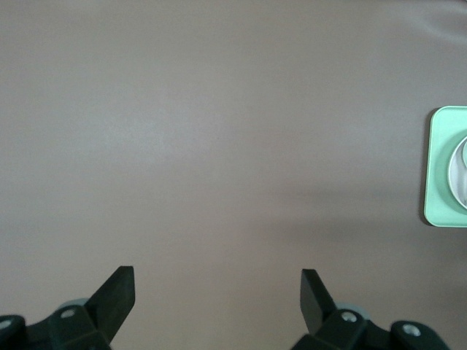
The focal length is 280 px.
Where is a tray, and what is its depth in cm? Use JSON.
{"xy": [438, 168], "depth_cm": 62.0}
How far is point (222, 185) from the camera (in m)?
0.64
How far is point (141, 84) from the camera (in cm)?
62.3
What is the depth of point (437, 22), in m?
0.61
